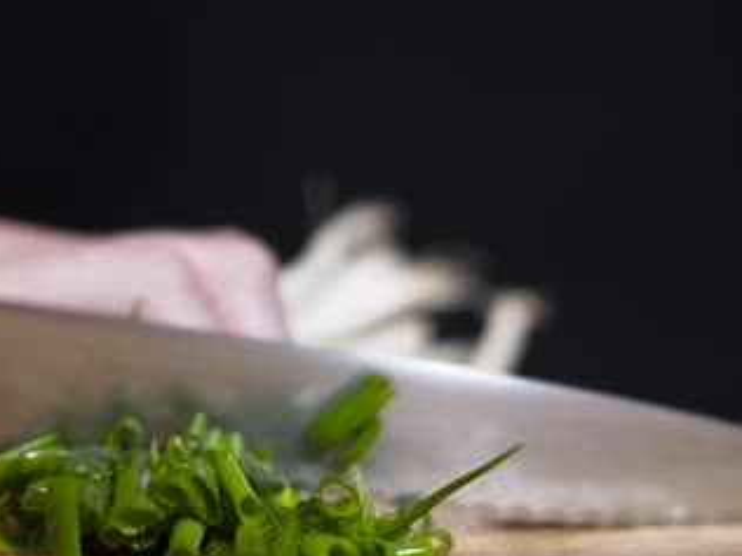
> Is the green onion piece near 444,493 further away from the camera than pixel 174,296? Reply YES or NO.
NO
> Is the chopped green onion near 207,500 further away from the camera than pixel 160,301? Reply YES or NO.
NO
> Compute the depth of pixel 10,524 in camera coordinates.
It's about 40.8 cm away.
